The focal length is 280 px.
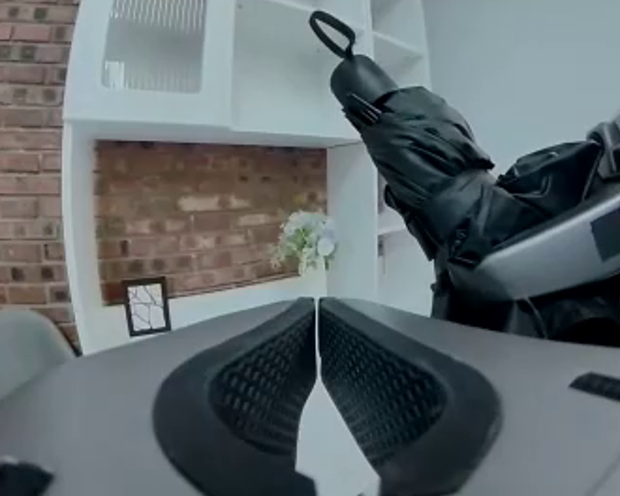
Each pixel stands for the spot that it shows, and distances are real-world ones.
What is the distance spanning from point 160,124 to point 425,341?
1.686 feet

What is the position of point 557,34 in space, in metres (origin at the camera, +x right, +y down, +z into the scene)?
(0.919, -0.693, 0.633)

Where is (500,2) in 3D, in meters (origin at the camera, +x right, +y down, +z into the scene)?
(0.798, -0.924, 0.729)

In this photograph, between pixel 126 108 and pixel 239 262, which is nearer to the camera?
pixel 126 108

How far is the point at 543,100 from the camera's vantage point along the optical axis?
762mm

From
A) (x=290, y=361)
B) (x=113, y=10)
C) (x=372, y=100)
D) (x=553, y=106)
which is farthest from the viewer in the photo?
(x=553, y=106)

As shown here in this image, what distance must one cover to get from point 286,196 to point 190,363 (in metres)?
0.88

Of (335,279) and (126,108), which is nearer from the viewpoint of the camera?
(126,108)

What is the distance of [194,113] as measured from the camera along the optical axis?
17.39 inches

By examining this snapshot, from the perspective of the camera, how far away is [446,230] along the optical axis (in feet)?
0.47

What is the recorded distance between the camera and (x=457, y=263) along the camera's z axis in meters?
0.13

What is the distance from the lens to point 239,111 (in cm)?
71.1

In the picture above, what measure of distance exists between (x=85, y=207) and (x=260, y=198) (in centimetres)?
49.9

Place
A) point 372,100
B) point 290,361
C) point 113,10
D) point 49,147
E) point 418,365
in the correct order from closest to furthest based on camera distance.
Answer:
point 418,365, point 290,361, point 372,100, point 113,10, point 49,147

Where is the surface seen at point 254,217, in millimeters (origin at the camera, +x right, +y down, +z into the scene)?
(-174, -93, 885)

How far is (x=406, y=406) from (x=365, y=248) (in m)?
0.74

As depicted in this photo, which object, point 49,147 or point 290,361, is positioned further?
point 49,147

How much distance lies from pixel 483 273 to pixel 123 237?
0.81 meters

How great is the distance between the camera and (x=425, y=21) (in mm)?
1006

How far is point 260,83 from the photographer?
0.72 meters

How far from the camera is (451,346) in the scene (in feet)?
0.27

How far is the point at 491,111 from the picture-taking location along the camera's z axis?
0.92 m

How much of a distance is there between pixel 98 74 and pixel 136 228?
0.44 m
